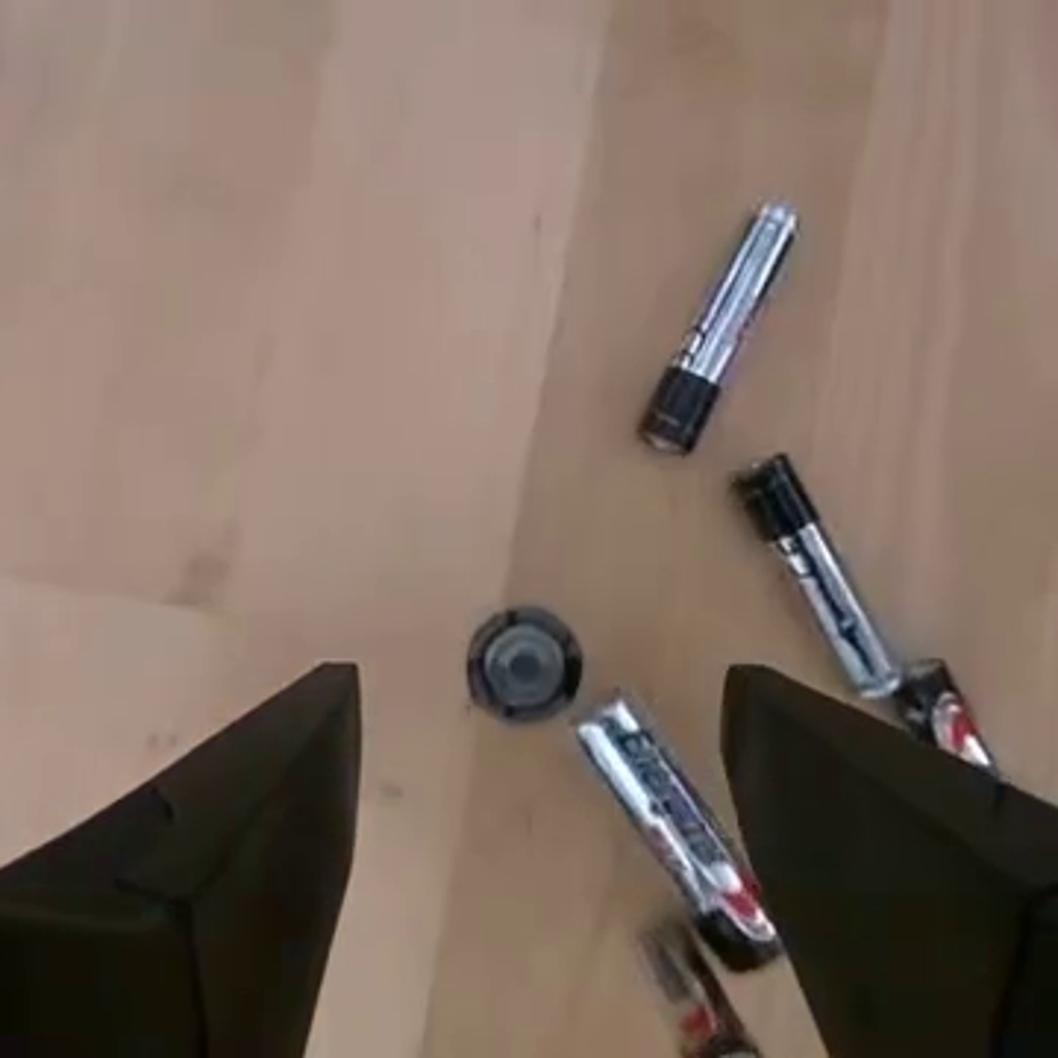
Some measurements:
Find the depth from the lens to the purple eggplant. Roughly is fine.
There isn't a purple eggplant in this view.
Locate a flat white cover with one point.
I don't see a flat white cover.
